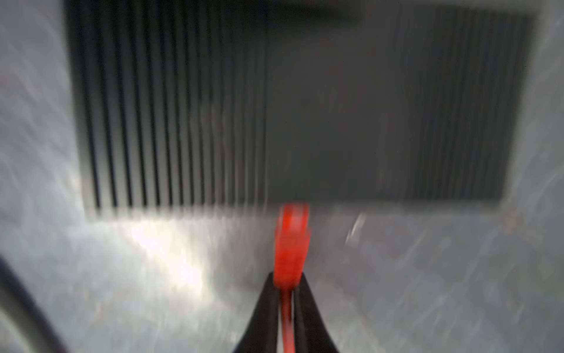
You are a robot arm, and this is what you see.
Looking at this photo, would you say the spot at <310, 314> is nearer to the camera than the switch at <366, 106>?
yes
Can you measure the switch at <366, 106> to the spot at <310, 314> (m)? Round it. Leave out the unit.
0.08
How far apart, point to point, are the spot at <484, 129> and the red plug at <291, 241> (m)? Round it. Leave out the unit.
0.11
